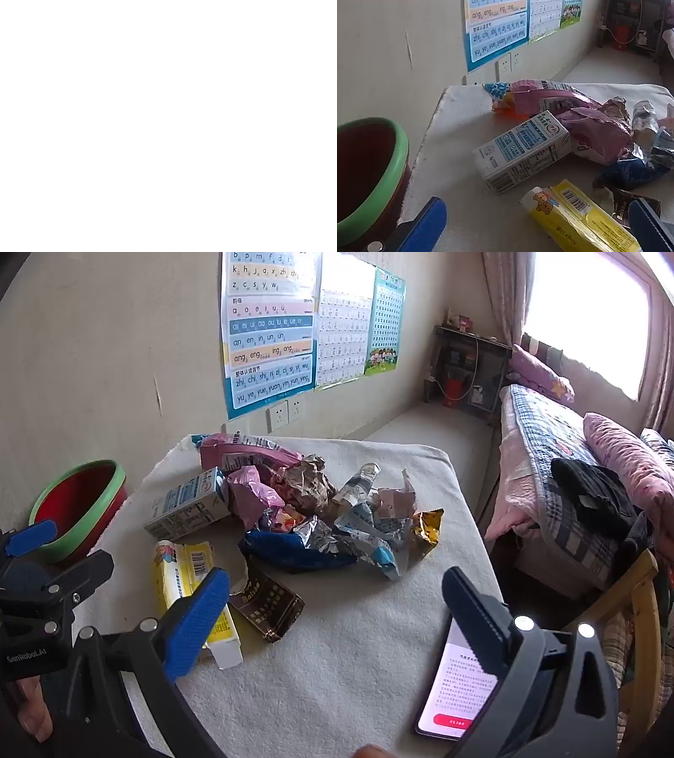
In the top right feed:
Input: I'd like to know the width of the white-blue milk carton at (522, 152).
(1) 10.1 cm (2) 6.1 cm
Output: (2) 6.1 cm
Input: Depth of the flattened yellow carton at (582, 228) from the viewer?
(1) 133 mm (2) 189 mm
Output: (2) 189 mm
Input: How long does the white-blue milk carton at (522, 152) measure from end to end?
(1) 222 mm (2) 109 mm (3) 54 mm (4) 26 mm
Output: (2) 109 mm
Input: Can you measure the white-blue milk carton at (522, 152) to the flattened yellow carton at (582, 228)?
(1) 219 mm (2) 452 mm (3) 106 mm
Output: (3) 106 mm
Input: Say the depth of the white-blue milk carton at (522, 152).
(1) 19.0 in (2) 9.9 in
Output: (2) 9.9 in
